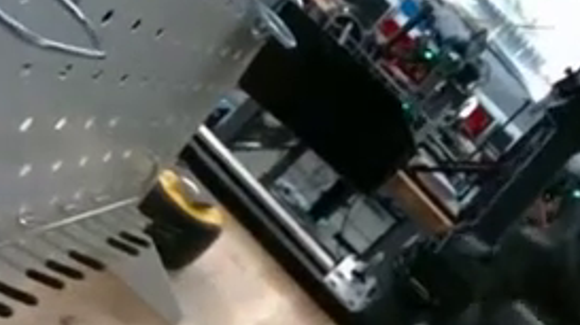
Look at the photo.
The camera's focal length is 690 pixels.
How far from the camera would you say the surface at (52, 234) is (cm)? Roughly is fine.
34 centimetres.

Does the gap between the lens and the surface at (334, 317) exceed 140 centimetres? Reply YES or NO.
NO.

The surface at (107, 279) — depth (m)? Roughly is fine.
0.49 metres.

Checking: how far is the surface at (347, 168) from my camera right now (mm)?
455 millimetres.

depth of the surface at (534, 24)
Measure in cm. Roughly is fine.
408 centimetres.

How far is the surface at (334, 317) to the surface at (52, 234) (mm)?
468 millimetres.

